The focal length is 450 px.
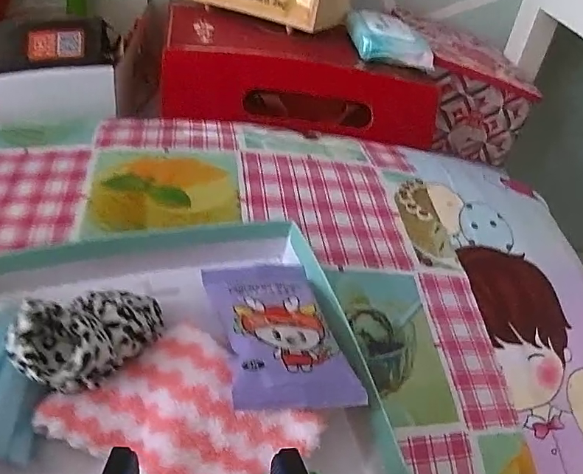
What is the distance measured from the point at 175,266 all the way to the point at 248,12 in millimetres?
423

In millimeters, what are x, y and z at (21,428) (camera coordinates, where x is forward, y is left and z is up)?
(162, 119, -82)

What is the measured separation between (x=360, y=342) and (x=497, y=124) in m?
0.510

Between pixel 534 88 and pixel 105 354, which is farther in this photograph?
pixel 534 88

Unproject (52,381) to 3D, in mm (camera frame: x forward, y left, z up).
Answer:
(154, 94, -55)

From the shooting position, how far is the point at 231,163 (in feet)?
1.211

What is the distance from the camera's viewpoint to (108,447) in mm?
172

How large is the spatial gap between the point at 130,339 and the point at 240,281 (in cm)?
7.7

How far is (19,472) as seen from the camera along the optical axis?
162 millimetres

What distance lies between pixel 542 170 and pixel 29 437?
3.552ft

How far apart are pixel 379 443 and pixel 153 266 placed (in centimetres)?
16.6

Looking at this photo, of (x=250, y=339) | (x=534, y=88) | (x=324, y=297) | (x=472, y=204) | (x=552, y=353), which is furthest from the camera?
(x=534, y=88)

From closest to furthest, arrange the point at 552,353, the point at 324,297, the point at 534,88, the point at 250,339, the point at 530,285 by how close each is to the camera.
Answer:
the point at 250,339 < the point at 324,297 < the point at 552,353 < the point at 530,285 < the point at 534,88

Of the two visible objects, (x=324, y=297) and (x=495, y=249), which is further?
(x=495, y=249)

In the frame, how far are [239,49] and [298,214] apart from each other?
24.2 centimetres

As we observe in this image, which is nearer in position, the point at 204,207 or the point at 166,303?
the point at 166,303

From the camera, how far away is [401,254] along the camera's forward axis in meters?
0.338

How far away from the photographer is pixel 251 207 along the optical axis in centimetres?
33.8

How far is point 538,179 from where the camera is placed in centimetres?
95.9

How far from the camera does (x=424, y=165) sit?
442mm

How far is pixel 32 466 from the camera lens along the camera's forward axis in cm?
16.6

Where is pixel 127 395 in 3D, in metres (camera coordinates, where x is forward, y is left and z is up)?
(0.185, 0.073, -0.070)

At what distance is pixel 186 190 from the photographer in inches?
13.19
